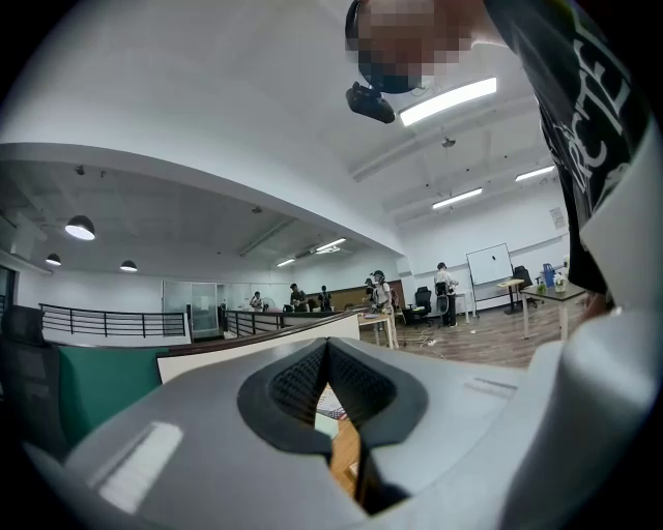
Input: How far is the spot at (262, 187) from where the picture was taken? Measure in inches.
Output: 47.2 in
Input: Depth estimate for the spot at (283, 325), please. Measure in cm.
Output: 260.2 cm
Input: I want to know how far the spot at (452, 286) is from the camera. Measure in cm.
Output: 327.5 cm
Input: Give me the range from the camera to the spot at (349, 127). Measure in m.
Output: 1.878 m
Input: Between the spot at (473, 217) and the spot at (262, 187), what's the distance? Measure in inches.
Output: 195.9 in
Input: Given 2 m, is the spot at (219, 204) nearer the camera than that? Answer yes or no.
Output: No
